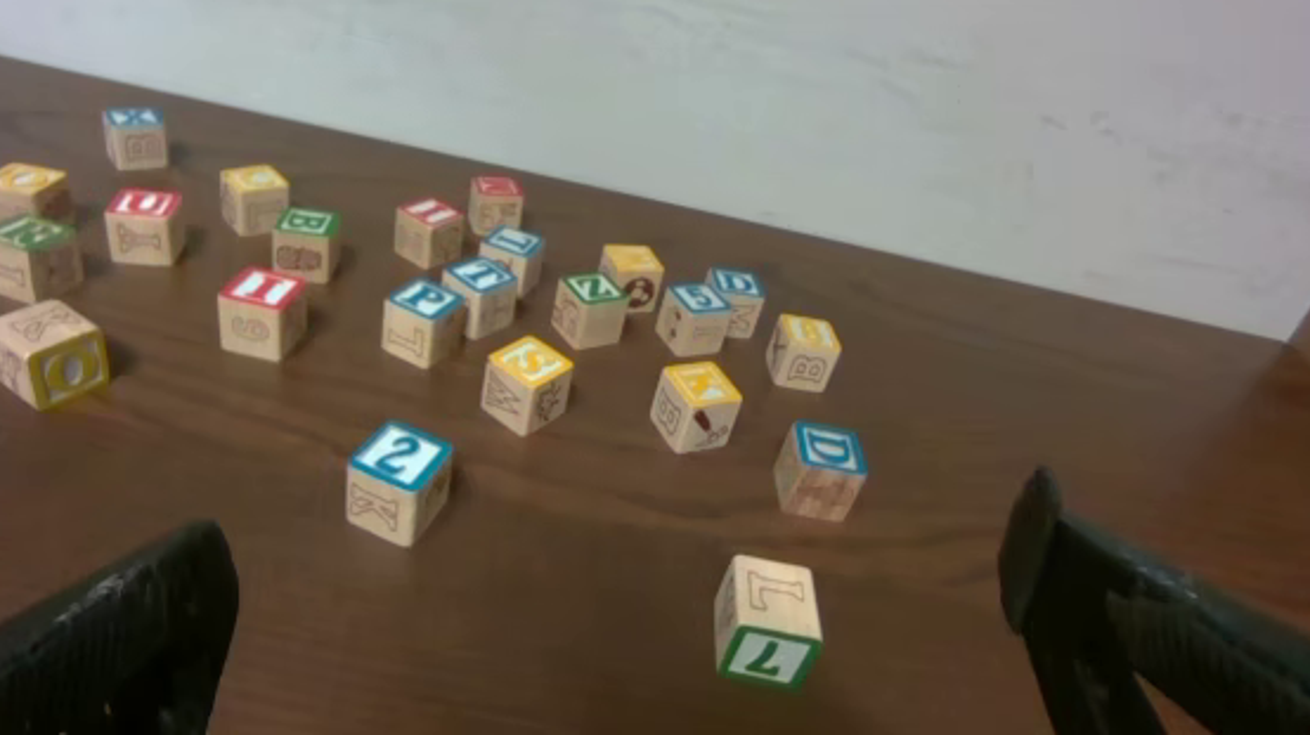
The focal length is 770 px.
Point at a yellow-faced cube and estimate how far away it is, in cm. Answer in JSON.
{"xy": [530, 372], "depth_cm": 34.9}
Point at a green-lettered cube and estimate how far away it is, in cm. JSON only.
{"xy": [767, 625], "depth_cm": 26.1}
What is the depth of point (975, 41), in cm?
54.1
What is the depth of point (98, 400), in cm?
32.3
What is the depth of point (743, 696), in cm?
27.0
